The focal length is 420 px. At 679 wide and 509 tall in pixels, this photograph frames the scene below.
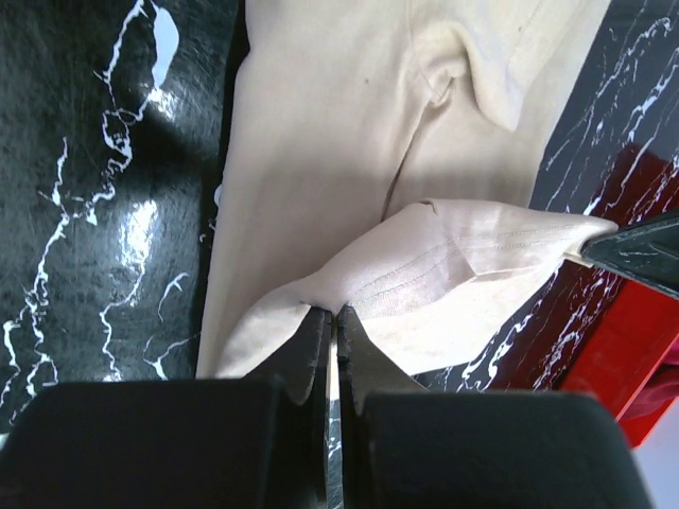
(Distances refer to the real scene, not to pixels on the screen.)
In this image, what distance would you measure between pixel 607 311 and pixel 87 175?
582 millimetres

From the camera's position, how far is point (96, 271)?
0.173m

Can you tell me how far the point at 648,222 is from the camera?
0.792 feet

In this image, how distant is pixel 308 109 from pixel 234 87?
0.033 metres

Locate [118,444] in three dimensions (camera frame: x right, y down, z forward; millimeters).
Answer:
(-17, 14, 31)

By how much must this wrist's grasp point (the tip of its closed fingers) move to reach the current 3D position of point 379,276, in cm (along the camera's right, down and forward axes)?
(1.6, -1.3, 0.6)

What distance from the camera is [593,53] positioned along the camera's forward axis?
0.898ft

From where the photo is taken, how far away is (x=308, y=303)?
0.141 metres

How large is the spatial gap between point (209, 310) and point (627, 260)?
0.242 meters

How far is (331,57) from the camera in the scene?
17.6cm

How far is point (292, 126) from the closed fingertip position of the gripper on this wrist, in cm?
8.6

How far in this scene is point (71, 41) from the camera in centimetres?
13.4

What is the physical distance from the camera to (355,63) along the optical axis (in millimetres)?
182

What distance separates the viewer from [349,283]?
0.143 meters

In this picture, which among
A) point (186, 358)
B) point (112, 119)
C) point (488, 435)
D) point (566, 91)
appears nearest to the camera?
point (488, 435)

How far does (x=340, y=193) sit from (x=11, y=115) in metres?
0.134

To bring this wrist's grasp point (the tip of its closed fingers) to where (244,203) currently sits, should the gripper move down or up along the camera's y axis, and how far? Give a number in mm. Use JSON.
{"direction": "up", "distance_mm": 45}

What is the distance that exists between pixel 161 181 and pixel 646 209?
488 mm

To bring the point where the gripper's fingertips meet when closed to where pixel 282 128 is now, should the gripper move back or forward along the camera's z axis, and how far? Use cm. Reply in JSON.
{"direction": "forward", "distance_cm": 3.0}

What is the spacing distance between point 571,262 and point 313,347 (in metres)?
0.386

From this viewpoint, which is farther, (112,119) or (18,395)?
(18,395)

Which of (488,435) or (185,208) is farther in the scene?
(185,208)

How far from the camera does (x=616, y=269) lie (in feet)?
0.811

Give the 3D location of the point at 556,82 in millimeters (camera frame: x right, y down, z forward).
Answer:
(137, -112, 260)

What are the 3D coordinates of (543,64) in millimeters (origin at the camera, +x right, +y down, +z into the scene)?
(122, -117, 247)

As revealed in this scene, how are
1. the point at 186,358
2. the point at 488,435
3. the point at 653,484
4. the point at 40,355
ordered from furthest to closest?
the point at 653,484 → the point at 186,358 → the point at 40,355 → the point at 488,435

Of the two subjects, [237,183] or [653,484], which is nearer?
[237,183]
